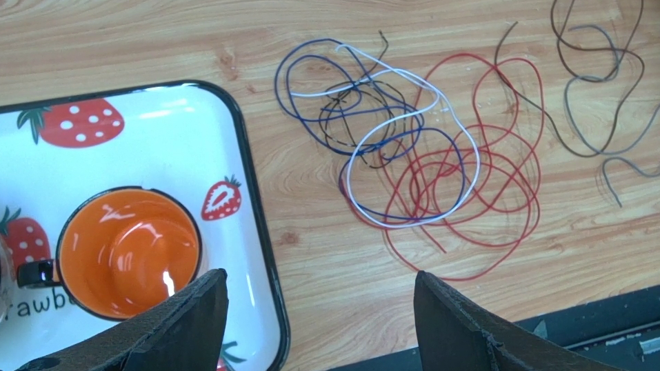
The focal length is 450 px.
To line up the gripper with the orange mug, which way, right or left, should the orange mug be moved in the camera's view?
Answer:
Right.
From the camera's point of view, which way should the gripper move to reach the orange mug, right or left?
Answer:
Left.
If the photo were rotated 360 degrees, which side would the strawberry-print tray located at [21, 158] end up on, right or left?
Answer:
Left.
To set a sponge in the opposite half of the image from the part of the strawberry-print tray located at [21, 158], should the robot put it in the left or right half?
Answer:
Right.
